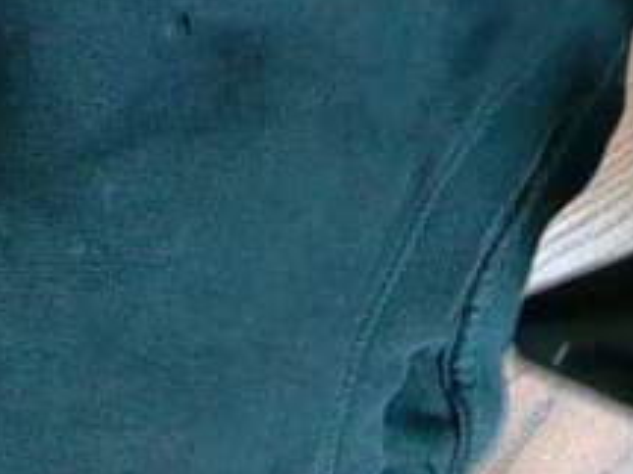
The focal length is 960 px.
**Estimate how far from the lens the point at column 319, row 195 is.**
17.5 centimetres from the camera.

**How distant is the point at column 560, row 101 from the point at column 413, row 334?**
About 6.0 centimetres apart.

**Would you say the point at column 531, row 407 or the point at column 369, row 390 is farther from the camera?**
The point at column 531, row 407, it's more distant.

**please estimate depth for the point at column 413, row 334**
About 20.8 centimetres.

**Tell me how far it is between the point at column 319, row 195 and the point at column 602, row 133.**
roughly 8.7 centimetres

